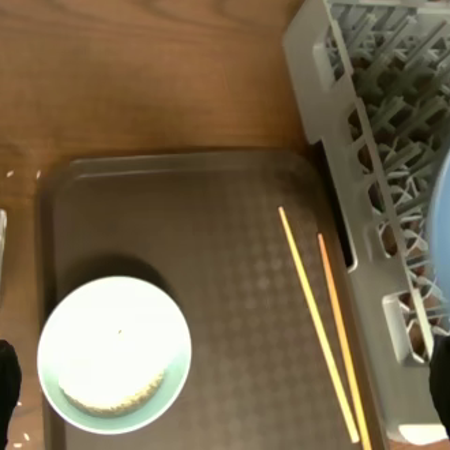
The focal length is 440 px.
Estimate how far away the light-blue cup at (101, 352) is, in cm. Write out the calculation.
Physical span ≈ 12.1 cm
Edge pixels: (40, 337), (187, 374)
Span in pixels = √((187 − 40)² + (374 − 337)²) = 152 px
Distance = focal length × physical span / span in pixels = 440 × 12.1 / 152 = 35.0 cm
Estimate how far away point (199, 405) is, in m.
0.40
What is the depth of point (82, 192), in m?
0.43
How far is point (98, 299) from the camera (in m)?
0.38
